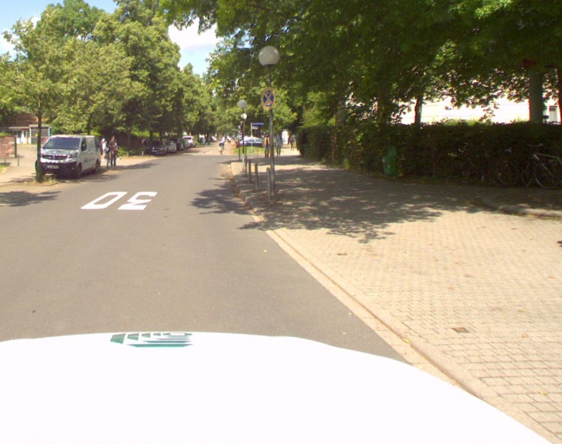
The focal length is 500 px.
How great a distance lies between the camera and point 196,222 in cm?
936

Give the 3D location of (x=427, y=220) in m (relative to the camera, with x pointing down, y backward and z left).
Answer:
(-0.09, -9.66, -2.31)

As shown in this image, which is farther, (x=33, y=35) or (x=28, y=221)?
(x=33, y=35)

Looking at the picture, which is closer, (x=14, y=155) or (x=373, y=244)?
(x=373, y=244)

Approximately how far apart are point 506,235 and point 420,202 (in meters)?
3.50

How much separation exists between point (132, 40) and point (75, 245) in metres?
35.6

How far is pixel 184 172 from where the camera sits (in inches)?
917

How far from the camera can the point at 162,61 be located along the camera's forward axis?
138 ft

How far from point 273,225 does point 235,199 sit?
4.17 metres

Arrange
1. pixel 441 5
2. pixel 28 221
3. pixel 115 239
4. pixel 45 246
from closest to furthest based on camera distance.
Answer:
pixel 45 246
pixel 115 239
pixel 28 221
pixel 441 5

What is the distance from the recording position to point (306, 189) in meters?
14.6

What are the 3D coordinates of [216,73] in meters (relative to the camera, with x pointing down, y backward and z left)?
(-8.34, -28.17, 3.72)

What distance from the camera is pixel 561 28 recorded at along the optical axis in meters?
9.20

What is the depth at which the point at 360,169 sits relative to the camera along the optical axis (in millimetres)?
21561

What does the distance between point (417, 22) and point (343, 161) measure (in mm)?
15610

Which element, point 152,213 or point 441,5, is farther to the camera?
point 152,213

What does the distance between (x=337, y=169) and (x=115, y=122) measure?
88.6 feet

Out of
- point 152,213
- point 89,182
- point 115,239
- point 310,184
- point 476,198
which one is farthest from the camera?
point 89,182

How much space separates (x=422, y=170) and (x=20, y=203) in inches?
515

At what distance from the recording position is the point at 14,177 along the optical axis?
19.2m

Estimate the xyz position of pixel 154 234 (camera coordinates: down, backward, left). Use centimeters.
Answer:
(22, -799, 205)

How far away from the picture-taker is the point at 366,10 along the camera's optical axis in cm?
1016

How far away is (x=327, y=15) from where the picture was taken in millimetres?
10155
